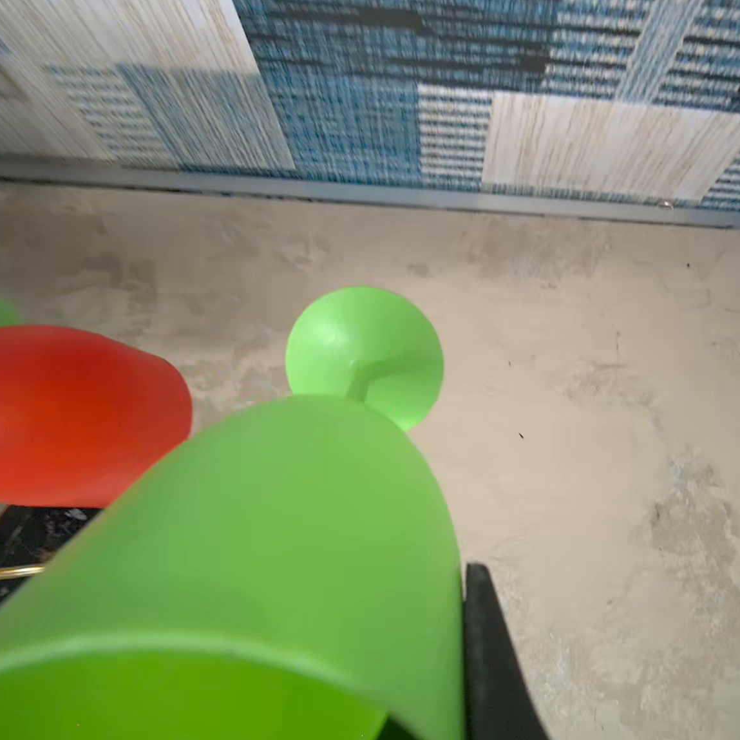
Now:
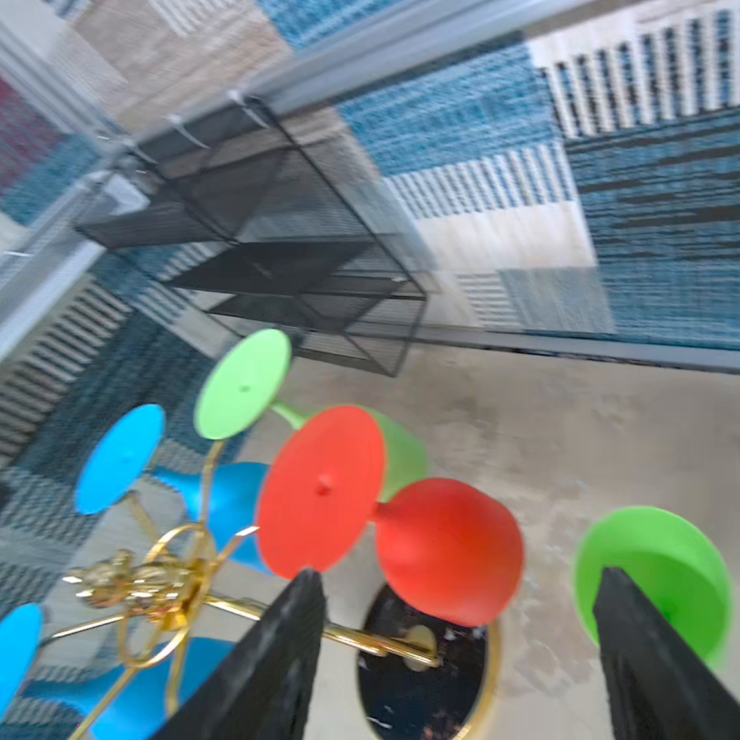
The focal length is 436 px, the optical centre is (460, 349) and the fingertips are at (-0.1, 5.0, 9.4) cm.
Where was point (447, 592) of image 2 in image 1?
[63, 464]
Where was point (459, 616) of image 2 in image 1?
[90, 496]
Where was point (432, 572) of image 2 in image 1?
[24, 444]
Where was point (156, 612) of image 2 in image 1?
out of view
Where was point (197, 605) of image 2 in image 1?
out of view
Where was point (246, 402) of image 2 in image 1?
out of view
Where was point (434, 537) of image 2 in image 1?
[16, 397]
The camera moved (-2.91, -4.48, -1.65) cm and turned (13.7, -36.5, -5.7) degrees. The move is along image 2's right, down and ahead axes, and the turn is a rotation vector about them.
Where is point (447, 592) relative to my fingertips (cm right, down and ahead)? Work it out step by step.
Match in image 1: (63, 464)
Lens distortion: small, but non-square pixels can throw off triangulation
Depth by eye ≈ 25.1 cm
Right of the camera ≈ -0.7 cm
Down from the camera ≈ 13.1 cm
From the fingertips = (right, down, depth) − fingertips = (-0.7, 13.1, 25.1) − (-0.1, 5.0, 9.4) = (-0.6, 8.1, 15.7) cm
If I closed now, would that point be between the fingertips? no
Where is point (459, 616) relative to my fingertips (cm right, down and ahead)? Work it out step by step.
Match in image 1: (90, 496)
Lens distortion: small, but non-square pixels can throw off triangulation
Depth by eye ≈ 26.4 cm
Right of the camera ≈ -0.1 cm
Down from the camera ≈ 15.1 cm
From the fingertips = (right, down, depth) − fingertips = (-0.1, 15.1, 26.4) − (-0.1, 5.0, 9.4) = (0.0, 10.1, 17.0) cm
If I closed now, would that point be between the fingertips? no
